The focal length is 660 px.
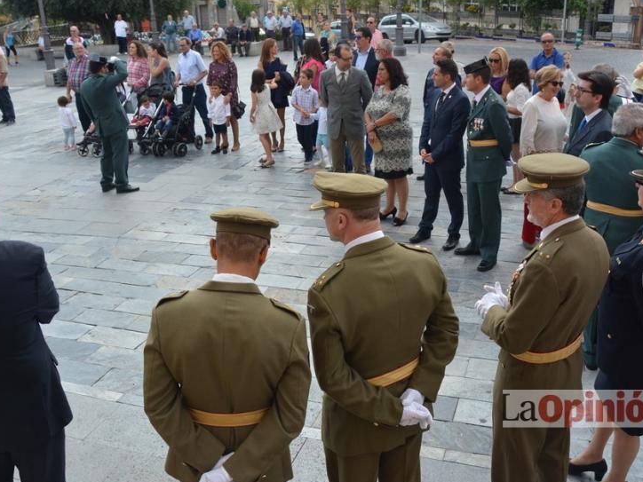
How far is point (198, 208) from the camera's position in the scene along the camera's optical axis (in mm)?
8379

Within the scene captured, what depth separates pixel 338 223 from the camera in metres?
2.55

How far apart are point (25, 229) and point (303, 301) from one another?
4099 mm

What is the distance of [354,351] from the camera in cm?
251

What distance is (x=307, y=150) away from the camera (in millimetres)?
10383

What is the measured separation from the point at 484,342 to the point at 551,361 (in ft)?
7.19

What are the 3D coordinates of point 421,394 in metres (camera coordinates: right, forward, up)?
(0.40, 2.61, -0.61)

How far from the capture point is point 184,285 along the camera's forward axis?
616 cm

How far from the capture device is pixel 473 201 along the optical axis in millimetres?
6277

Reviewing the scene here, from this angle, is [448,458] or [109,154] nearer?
[448,458]

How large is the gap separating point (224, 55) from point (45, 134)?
198 inches

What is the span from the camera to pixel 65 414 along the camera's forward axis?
2847 mm

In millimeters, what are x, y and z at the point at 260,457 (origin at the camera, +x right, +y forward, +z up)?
(-211, 2282, -752)

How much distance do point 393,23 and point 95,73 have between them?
25.7 meters

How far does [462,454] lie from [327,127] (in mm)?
5800

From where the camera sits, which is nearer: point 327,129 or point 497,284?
point 497,284

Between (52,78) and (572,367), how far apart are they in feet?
68.1

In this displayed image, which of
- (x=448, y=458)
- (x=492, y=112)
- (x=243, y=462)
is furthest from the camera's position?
(x=492, y=112)

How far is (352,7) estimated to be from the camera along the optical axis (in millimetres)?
44318

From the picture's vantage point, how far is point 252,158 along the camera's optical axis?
35.1 feet

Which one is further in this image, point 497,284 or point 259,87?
point 259,87

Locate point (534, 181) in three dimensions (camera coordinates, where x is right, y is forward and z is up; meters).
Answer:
(0.89, 2.74, 0.25)

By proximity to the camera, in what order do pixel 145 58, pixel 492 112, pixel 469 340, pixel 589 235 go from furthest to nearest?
pixel 145 58 > pixel 492 112 > pixel 469 340 > pixel 589 235
